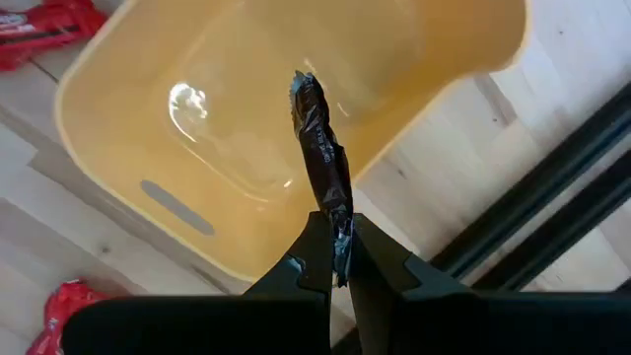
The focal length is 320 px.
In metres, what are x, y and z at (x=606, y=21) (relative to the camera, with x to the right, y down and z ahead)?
(0.221, -0.116, 0.240)

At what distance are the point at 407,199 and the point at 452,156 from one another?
0.049m

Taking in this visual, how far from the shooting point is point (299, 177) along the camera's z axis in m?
0.239

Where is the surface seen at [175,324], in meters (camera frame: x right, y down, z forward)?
(-0.015, 0.017, 0.035)

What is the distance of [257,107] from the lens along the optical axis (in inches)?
8.68

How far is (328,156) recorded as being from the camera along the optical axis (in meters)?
0.109

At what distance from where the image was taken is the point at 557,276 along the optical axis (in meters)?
0.291

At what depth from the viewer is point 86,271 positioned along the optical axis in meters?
0.240

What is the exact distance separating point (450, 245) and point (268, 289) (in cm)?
25.5

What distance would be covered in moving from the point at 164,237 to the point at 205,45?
141mm

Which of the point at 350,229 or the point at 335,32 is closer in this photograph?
the point at 350,229

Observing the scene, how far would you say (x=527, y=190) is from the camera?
260mm

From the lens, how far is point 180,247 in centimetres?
24.6

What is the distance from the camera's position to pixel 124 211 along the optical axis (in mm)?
231

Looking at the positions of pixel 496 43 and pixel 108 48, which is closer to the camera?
pixel 108 48

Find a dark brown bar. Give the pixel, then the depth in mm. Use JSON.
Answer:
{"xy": [322, 148], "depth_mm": 110}

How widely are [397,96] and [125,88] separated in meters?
0.166

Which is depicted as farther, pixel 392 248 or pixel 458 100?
pixel 458 100
